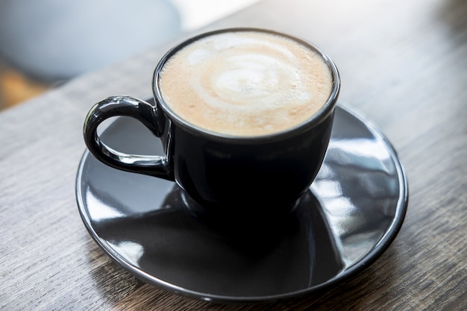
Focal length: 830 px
Query: Is the breadth of the black coffee cup at (222,156) smaller than 53 mm? Yes or no?
Result: no
Query: Need depth of the black saucer at (264,255) from the camera. Answer in mm.
Result: 367 mm
Query: Actual length of the black saucer at (264,255), please. Answer in mm.
Result: 146 mm
